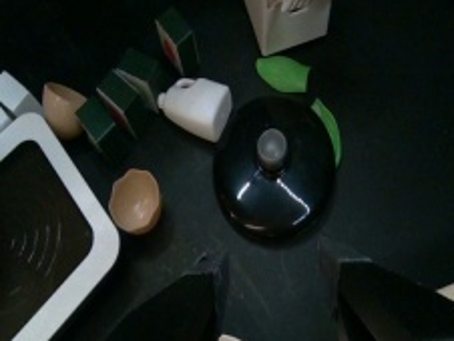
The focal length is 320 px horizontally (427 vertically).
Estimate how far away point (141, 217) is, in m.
0.256
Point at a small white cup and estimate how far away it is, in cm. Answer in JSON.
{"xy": [201, 107], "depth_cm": 27.3}
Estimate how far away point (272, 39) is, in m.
0.303
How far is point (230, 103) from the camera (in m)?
0.288
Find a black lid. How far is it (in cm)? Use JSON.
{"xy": [274, 165], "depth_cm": 25.6}
